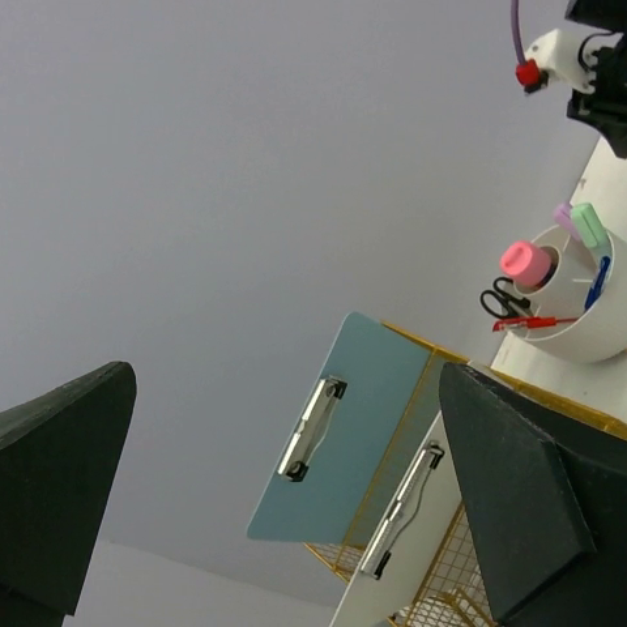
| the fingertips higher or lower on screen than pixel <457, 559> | Higher |
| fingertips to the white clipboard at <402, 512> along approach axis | 0.036 metres |
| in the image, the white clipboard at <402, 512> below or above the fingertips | Below |
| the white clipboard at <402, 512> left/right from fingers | Right 0.073 metres |
